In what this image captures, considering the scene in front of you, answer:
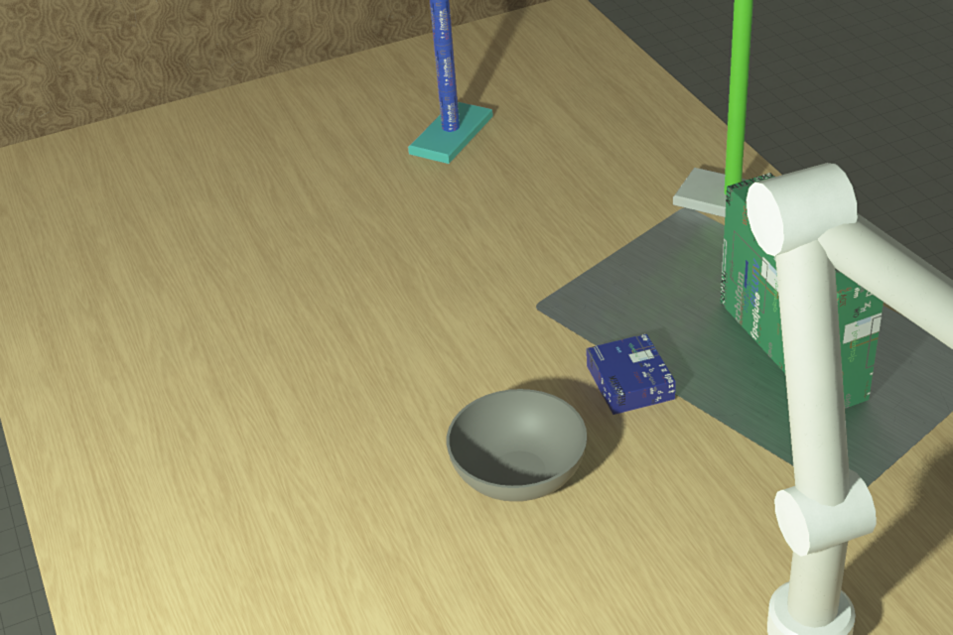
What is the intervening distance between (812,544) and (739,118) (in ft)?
2.26

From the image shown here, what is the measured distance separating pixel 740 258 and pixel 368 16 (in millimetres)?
806

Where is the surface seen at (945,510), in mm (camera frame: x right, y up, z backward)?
(449, -185, -1383)

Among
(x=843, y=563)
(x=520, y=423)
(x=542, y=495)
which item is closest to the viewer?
(x=843, y=563)

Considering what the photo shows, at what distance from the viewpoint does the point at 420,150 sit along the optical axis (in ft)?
6.25

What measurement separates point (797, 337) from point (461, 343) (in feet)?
1.90

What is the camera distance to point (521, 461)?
1.46m

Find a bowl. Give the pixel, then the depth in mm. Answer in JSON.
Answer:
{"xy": [516, 444], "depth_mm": 1482}

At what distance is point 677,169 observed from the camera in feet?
6.09

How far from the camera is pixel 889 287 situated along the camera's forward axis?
1.08 metres

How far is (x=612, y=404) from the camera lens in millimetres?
1502

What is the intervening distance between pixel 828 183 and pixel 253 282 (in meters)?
0.85

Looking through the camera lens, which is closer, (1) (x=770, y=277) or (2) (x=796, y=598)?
(2) (x=796, y=598)

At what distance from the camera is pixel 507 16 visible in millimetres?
2200

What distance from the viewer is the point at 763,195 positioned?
3.484ft

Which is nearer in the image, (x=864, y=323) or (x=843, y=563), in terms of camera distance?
(x=843, y=563)

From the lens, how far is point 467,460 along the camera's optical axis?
1453 mm

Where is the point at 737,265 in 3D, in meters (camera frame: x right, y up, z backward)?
(0.284, 0.057, -1.573)
